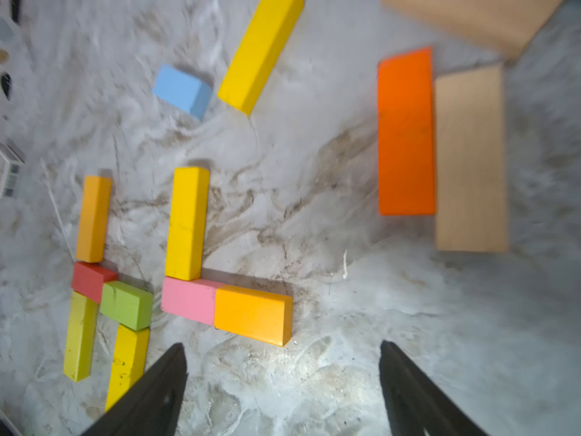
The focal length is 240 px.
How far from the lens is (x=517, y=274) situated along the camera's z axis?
0.131 metres

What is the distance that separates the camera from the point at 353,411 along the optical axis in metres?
0.159

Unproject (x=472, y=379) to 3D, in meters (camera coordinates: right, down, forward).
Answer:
(0.099, 0.081, 0.136)

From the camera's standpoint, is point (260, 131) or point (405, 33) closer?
point (405, 33)

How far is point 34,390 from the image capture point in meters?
0.325

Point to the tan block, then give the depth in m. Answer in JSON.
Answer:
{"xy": [471, 158], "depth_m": 0.130}

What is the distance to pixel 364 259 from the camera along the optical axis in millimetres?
162

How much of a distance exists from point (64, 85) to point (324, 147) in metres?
0.403

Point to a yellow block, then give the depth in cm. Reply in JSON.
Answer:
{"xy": [187, 223], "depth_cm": 20.6}

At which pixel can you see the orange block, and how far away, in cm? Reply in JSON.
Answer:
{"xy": [406, 132], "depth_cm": 14.3}

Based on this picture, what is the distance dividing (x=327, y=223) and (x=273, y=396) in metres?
0.126

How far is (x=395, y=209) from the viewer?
0.143m

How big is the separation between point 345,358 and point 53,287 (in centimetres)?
38.7

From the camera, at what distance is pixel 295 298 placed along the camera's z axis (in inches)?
7.07

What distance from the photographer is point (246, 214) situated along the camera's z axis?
201 millimetres

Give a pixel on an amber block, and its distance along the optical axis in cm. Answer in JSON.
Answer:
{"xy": [253, 314], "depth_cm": 17.5}

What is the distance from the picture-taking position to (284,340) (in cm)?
16.9

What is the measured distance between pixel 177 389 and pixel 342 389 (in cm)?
11.7

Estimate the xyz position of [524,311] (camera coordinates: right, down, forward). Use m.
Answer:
(0.120, 0.045, 0.129)

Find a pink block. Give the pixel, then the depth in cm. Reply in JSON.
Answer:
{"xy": [187, 302], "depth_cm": 20.1}

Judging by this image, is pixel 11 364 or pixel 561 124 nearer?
pixel 561 124

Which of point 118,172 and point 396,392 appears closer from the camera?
point 396,392
